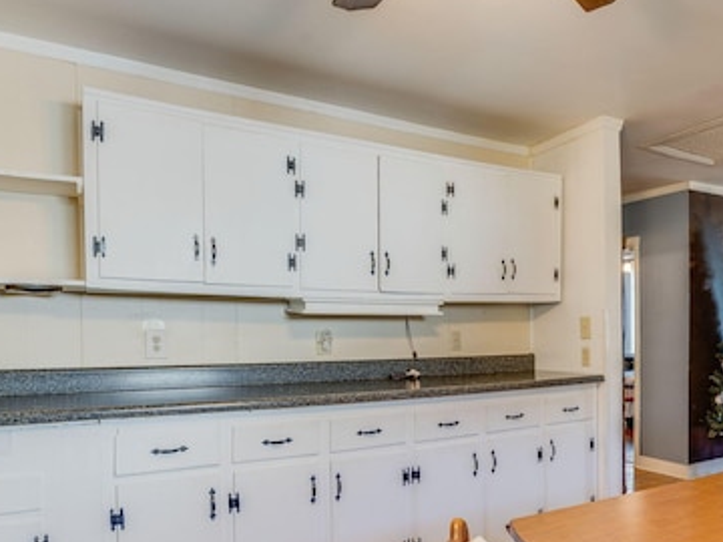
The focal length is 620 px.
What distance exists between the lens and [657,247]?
4.81m

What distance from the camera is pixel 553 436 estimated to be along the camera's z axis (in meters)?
3.04

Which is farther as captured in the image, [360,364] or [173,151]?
[360,364]

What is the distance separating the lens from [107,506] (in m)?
2.20

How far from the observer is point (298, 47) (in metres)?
2.74

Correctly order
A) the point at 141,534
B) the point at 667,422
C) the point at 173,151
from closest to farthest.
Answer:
the point at 141,534
the point at 173,151
the point at 667,422

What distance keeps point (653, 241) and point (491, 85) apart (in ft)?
8.75

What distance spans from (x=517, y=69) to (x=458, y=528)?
2.27 meters

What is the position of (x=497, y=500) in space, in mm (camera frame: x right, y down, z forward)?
(665, 1125, 2864)

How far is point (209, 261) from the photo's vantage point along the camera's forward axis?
2763mm

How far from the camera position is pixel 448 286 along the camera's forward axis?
10.6 feet

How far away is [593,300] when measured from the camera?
3.31m

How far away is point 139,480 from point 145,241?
95 centimetres

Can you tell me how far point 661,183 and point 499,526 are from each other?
320 centimetres

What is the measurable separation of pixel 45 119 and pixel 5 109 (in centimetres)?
13

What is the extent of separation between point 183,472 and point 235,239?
1.01m

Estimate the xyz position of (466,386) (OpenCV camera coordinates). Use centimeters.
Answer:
(50, 55, 282)

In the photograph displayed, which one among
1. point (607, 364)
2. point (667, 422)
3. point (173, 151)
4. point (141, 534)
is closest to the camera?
point (141, 534)

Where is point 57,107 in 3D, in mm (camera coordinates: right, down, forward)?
(-1230, -663, 2842)

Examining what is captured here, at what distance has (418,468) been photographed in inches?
106

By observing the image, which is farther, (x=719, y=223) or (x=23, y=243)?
(x=719, y=223)

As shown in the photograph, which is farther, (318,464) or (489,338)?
(489,338)

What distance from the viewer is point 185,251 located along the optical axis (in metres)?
2.72
